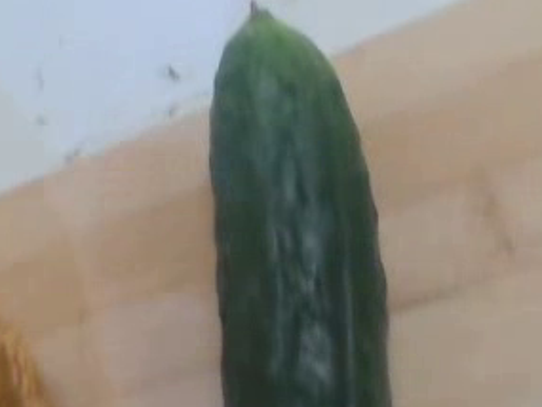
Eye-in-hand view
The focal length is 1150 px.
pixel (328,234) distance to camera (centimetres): 26
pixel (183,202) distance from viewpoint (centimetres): 32
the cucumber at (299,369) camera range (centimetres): 25
